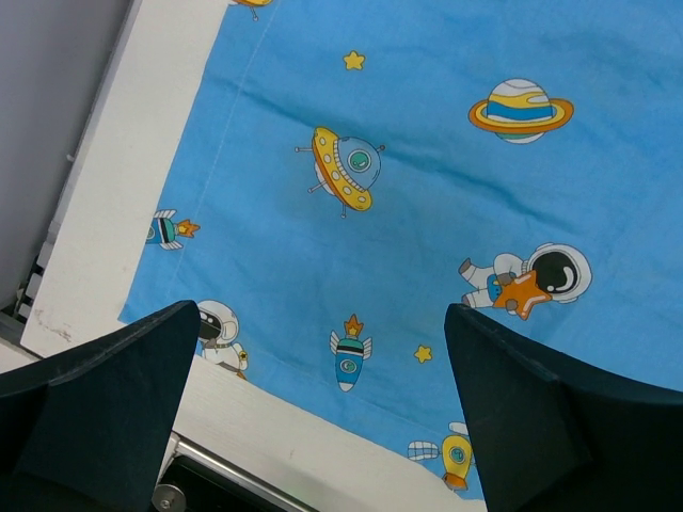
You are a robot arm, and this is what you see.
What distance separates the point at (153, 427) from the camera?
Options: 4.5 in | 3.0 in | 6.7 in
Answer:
4.5 in
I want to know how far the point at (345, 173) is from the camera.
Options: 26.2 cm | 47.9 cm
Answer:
26.2 cm
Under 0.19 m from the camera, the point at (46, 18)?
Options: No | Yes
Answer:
No
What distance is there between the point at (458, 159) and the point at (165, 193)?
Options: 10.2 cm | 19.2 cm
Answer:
19.2 cm
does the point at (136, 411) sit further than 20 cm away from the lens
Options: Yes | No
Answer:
No
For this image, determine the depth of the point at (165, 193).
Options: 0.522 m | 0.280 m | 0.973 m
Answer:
0.280 m
